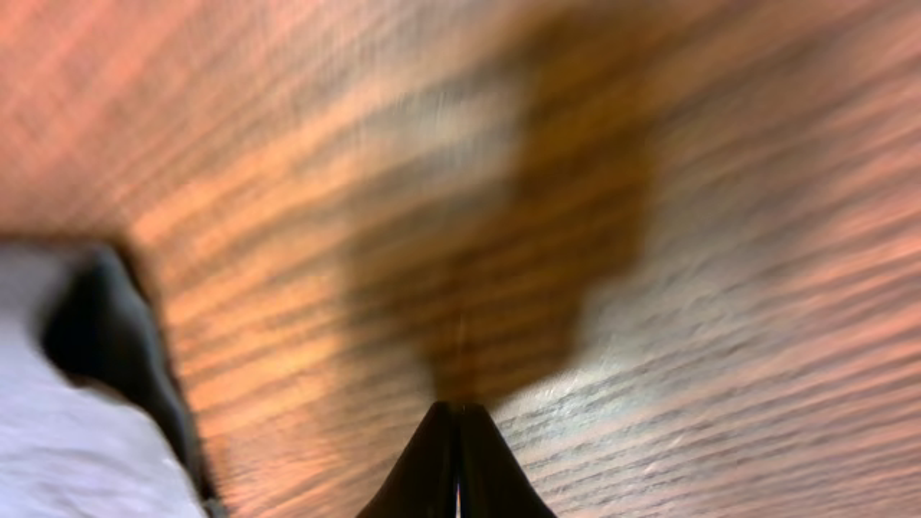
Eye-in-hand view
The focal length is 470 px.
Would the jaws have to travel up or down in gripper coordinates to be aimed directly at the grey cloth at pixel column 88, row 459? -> down
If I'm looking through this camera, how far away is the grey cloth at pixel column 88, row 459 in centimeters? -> roughly 12.3cm
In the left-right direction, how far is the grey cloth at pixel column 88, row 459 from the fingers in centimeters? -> left 9.8cm
